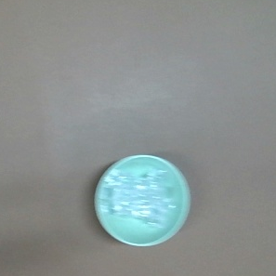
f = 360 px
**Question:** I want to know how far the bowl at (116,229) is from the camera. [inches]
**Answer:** Maybe 21.1 inches.

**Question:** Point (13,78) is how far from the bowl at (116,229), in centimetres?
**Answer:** About 27.9 centimetres, straight-line.

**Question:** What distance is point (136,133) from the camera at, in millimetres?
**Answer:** Roughly 577 millimetres.

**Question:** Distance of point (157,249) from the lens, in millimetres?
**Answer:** About 582 millimetres.

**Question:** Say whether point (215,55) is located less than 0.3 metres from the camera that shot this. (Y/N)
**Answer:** N.

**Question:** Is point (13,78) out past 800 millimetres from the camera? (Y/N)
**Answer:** N.

